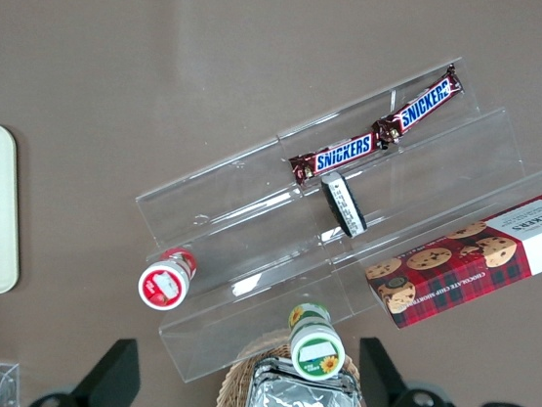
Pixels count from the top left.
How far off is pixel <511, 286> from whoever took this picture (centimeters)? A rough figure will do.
59
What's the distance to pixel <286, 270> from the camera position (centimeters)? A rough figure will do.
55
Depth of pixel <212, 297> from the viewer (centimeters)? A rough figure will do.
57
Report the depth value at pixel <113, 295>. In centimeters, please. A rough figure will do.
60
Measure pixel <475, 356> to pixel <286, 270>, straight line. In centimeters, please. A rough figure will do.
34
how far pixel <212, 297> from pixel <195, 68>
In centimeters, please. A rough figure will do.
33
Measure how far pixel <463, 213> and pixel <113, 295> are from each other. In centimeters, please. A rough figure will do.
54
